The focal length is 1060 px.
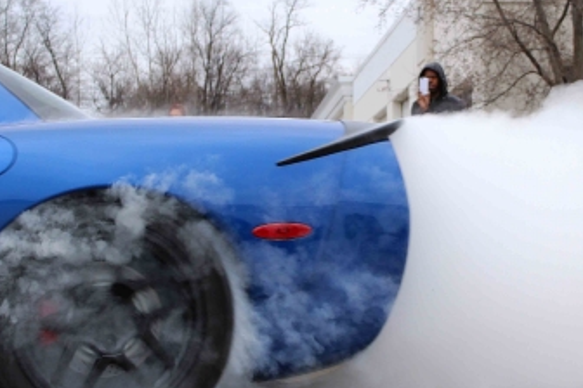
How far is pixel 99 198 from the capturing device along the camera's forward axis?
3.07 m

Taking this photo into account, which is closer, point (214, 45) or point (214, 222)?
point (214, 222)

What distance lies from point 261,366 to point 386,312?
0.40 meters

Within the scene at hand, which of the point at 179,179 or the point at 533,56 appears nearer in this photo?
the point at 179,179

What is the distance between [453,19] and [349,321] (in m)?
16.6

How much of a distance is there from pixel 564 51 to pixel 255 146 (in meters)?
17.9

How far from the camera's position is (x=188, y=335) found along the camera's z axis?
3.05 m

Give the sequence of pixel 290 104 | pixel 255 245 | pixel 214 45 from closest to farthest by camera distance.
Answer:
pixel 255 245 → pixel 214 45 → pixel 290 104

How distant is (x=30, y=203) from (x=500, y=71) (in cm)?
1717

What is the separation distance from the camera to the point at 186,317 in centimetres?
306

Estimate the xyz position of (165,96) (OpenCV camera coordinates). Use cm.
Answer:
(-246, -192, 2089)

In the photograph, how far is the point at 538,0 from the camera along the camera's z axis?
62.0 ft

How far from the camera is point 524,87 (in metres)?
20.0

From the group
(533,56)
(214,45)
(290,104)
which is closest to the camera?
(533,56)

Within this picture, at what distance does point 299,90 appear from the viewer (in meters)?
44.6

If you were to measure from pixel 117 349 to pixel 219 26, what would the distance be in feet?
88.3

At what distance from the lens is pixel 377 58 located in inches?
1318

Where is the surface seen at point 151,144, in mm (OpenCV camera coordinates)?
(-408, -145, 3126)

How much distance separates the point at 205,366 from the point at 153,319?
0.20 m

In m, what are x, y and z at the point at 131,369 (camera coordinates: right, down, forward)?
(-0.45, 0.50, 3.04)

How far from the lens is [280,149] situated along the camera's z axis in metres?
3.14

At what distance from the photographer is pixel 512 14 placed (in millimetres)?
19235

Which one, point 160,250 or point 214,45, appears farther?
point 214,45
